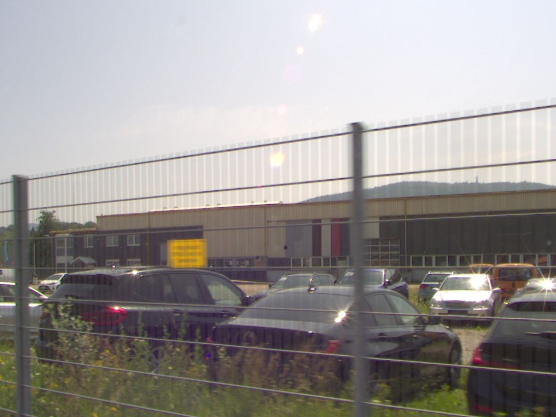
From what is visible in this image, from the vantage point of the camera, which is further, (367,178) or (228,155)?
(228,155)

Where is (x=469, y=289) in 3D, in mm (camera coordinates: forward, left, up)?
(18564, -6355, -2651)

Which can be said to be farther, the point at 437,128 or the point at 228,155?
the point at 228,155

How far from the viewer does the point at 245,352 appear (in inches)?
208

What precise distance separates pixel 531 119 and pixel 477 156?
0.23m

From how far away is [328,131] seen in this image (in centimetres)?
260

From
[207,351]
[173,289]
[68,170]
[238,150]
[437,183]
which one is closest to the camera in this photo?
[437,183]

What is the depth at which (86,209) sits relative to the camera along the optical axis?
334 cm

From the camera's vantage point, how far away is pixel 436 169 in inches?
93.9

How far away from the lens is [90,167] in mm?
3347

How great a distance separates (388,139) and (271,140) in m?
0.56

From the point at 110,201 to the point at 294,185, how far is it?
4.08 feet

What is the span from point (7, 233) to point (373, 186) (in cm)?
267

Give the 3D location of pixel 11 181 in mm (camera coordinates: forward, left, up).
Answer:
(3706, 1880, 187)

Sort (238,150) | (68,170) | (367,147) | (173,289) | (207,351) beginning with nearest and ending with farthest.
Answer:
(367,147) → (238,150) → (173,289) → (68,170) → (207,351)

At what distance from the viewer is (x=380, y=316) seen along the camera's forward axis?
243 cm

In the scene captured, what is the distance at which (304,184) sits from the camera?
263cm

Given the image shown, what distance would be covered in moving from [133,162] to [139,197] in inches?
9.1

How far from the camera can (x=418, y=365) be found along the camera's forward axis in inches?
335

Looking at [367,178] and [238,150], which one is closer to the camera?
[367,178]

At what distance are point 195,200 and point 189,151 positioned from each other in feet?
0.84

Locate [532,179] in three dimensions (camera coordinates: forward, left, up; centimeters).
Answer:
(219, -96, 10)

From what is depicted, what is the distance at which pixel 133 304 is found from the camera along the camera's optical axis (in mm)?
3109
